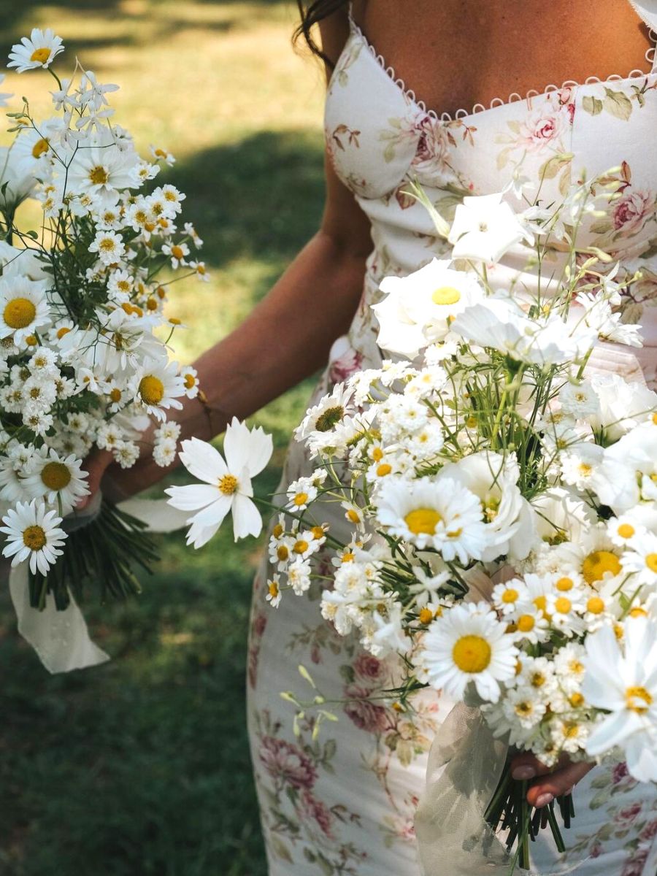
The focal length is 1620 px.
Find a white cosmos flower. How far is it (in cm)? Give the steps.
Location: (223, 482)
Endpoints: (196, 547), (246, 425)
Apparent size = sqrt((246 - 196)^2 + (547 - 425)^2) = 132 px
Physical size ≈ 9.0 cm
Depth = focal length * physical size / apparent size = 1620 * 9.0 / 132 = 110.5 cm
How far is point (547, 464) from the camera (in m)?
1.069
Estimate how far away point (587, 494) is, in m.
1.055
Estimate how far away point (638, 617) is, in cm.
99.9
